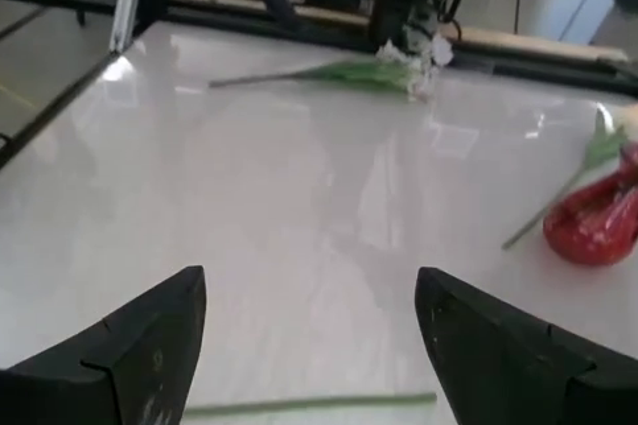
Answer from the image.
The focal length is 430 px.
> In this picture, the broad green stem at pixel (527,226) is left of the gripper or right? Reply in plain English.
To center on the broad green stem at pixel (527,226), the arm must translate right.
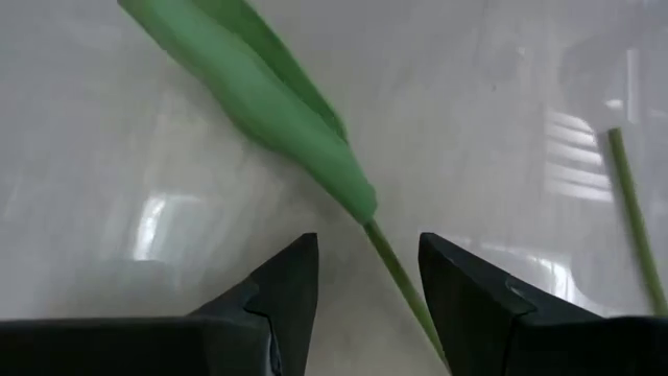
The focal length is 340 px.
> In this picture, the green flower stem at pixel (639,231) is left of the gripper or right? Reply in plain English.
To center on the green flower stem at pixel (639,231), the arm must translate right.
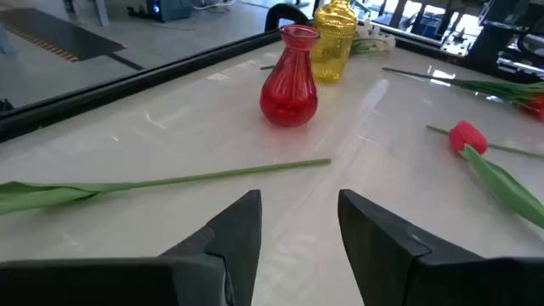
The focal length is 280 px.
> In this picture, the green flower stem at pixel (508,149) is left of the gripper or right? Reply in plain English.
To center on the green flower stem at pixel (508,149), the arm must translate right.
